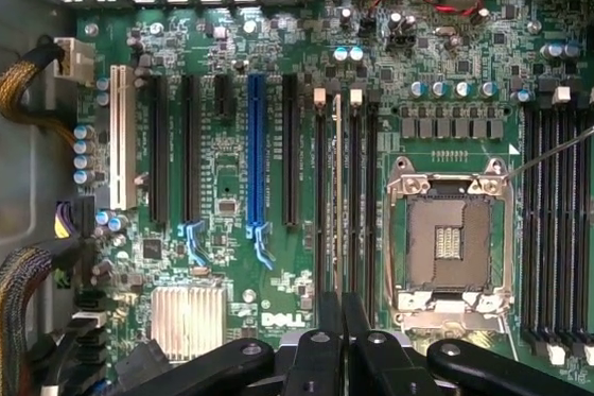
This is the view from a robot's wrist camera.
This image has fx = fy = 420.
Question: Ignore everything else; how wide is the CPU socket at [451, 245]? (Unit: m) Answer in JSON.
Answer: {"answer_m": 0.077}

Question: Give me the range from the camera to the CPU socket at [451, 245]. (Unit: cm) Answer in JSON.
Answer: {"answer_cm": 25.2}

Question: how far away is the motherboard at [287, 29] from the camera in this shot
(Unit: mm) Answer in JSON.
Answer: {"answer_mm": 256}

